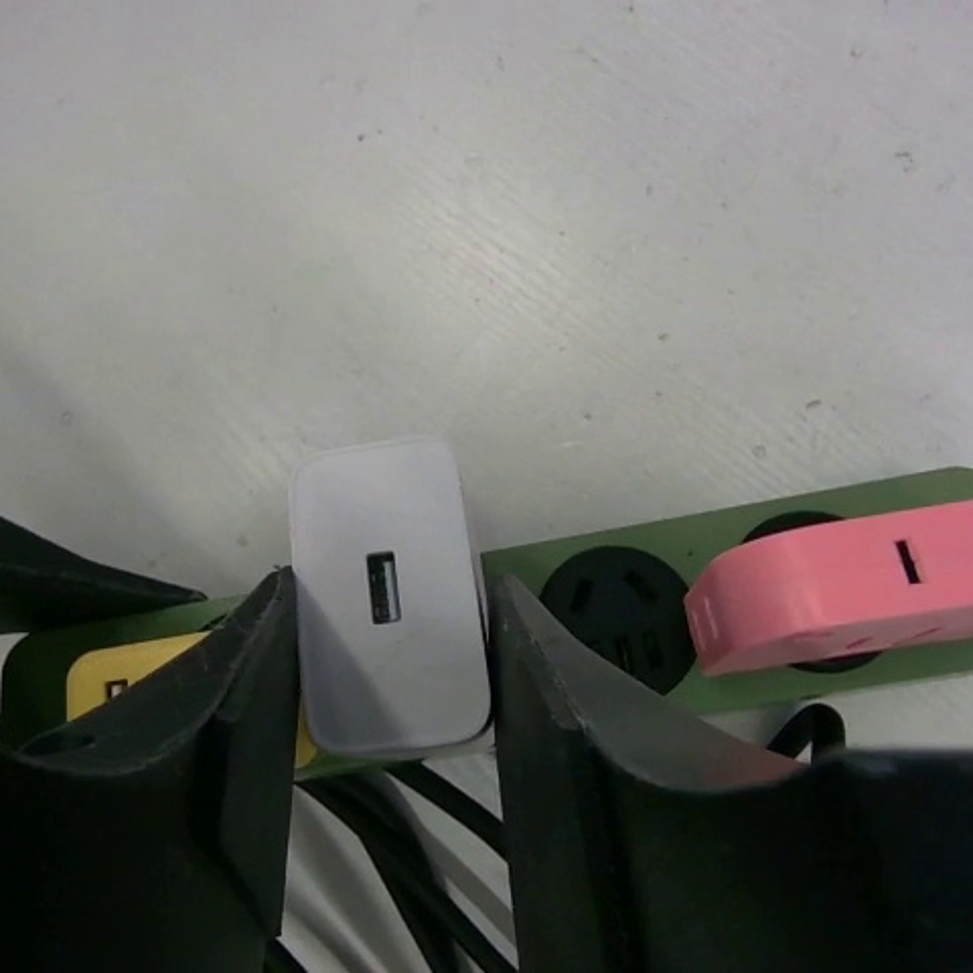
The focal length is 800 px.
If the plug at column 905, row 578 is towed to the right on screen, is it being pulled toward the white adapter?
no
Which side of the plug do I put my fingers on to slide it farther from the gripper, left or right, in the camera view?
left
